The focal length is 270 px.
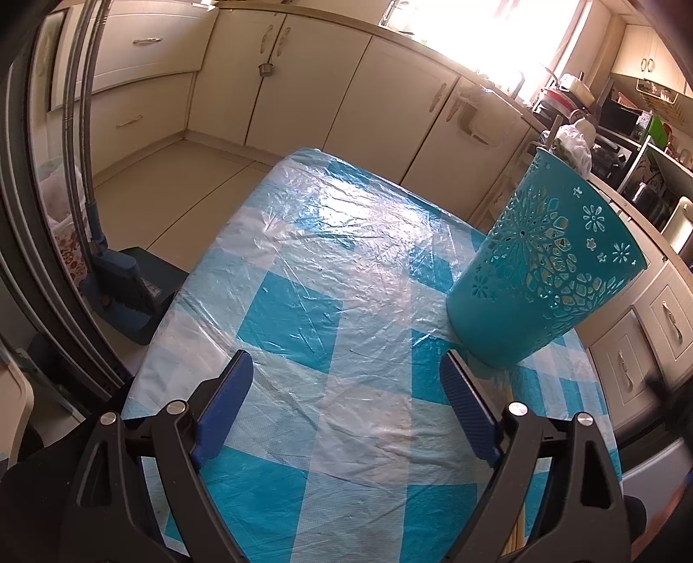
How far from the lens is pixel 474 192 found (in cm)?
104.4

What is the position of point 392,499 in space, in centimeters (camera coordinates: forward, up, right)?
(10.3, -11.4, 2.5)

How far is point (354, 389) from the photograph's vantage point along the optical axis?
5.65 inches

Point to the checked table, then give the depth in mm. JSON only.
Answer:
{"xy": [302, 269], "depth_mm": 191}

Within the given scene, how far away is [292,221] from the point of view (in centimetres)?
22.2

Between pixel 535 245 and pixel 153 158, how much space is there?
1.379 metres

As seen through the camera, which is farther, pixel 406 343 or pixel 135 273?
pixel 135 273

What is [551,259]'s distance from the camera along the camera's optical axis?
13.2 cm

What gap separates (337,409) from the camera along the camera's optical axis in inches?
5.16

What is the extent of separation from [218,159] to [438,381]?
128.6 centimetres

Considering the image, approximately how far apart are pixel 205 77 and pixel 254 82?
0.270m

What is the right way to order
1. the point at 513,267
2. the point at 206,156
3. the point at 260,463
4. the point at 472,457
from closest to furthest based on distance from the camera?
1. the point at 260,463
2. the point at 472,457
3. the point at 513,267
4. the point at 206,156

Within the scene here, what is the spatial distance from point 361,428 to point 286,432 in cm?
4.1

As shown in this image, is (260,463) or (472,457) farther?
(472,457)

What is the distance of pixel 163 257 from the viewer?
0.640 m

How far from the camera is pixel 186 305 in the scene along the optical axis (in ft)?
0.438

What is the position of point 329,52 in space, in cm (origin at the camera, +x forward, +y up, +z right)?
(75.6, 90.1, -5.8)

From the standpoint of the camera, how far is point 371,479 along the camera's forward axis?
0.109 meters
